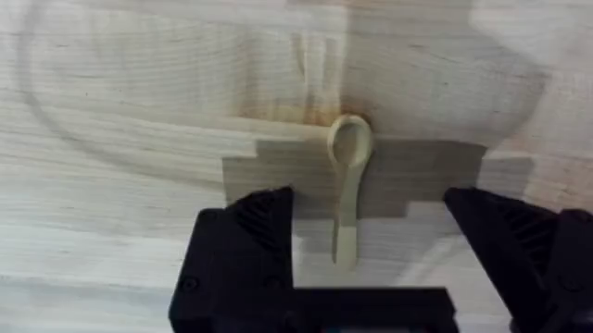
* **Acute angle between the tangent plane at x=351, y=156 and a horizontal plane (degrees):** 4
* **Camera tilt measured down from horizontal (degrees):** 63
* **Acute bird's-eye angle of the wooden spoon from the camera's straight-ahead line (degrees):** 3
